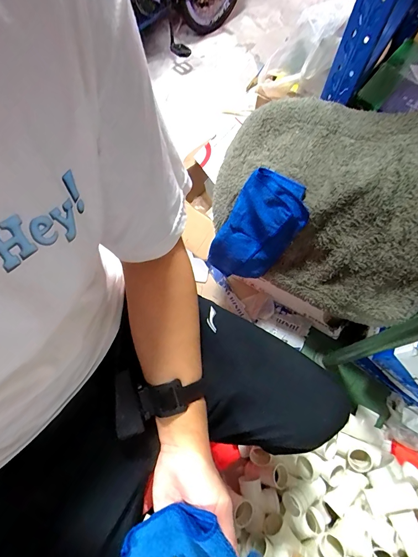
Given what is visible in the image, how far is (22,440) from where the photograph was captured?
32.9 centimetres

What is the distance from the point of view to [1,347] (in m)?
0.226

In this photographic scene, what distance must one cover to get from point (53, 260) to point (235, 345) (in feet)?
0.844

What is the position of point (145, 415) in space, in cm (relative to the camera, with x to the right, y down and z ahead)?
(-7.2, 15.6, 35.1)

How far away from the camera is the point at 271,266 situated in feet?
2.567

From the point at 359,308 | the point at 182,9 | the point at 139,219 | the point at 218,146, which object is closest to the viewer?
the point at 139,219

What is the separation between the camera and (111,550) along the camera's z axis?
33.8 cm

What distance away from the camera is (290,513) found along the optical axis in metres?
0.729

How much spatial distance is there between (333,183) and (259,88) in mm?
472

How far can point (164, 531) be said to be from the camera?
312 mm

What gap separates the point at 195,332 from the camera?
35.8cm

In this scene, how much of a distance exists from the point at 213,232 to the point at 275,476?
0.703m

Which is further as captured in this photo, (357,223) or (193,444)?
(357,223)

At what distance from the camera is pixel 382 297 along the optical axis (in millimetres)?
677

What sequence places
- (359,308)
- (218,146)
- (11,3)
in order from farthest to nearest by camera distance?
1. (218,146)
2. (359,308)
3. (11,3)

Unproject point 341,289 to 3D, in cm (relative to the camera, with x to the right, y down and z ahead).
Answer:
(30.9, 2.5, 71.5)

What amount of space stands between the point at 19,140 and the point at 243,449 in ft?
2.812

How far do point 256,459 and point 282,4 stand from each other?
69.21 inches

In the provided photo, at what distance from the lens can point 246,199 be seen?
0.693 m

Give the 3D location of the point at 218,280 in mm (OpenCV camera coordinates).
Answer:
(31, 8, 1039)

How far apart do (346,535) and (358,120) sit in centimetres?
91.8

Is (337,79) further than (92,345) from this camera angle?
Yes

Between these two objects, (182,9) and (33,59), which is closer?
(33,59)
